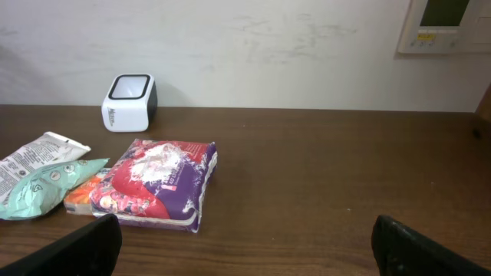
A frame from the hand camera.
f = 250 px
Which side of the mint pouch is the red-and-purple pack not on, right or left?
left

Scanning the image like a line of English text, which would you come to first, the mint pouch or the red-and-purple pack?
the mint pouch

